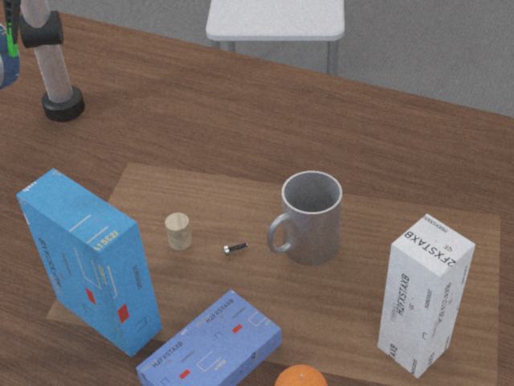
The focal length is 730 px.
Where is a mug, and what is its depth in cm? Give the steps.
Position in the image: (309, 228)
Edges: (296, 261), (325, 174)
Span in the image = sqrt((325 - 296)^2 + (261 - 174)^2) = 92 px
Physical span ≈ 13.6 cm
Distance = focal length * physical span / span in the image = 730 * 13.6 / 92 = 107.9 cm
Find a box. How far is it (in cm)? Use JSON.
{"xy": [214, 347], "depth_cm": 93.4}
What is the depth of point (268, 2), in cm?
240.8
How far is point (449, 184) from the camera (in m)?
1.172
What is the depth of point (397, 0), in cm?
324.0
